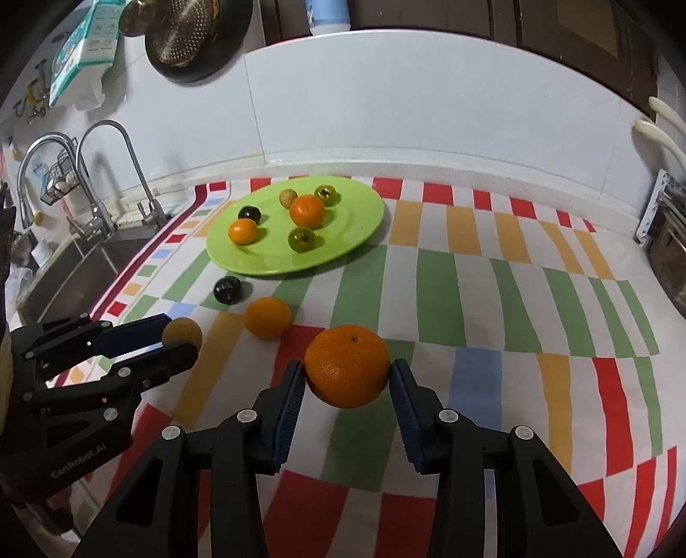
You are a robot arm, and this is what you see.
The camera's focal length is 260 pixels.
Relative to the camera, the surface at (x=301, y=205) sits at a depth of 27.8 centimeters.
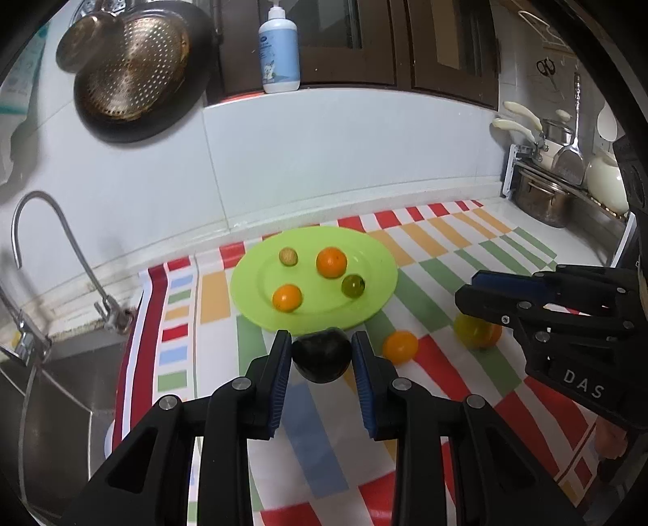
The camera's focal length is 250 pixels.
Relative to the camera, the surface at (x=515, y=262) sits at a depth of 33.2 centimeters.
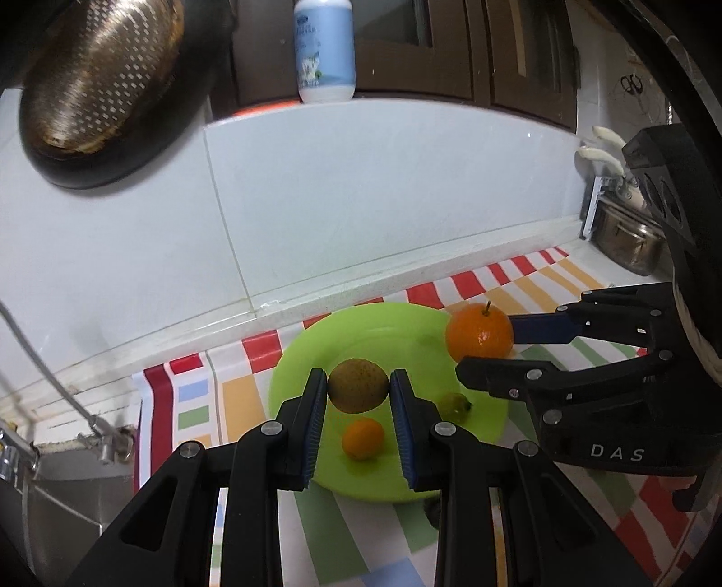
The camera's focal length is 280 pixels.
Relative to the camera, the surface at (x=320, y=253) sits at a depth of 29.5 centimeters.
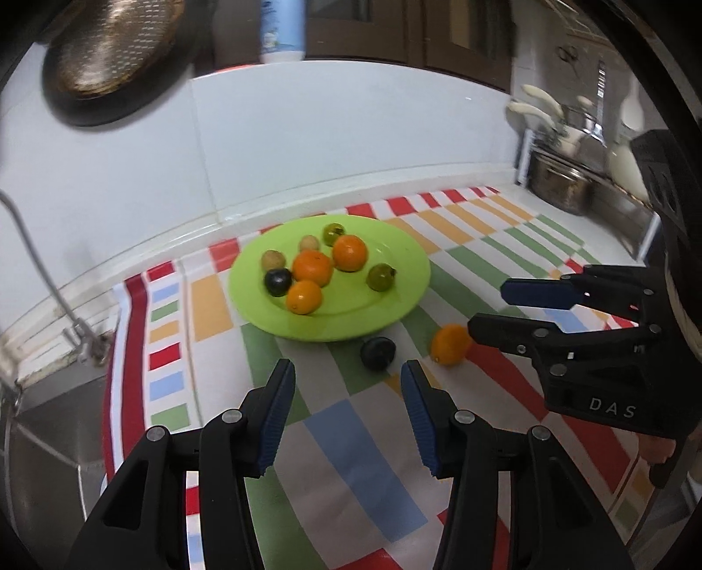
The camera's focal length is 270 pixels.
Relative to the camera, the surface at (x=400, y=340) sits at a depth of 23.3 centimeters.
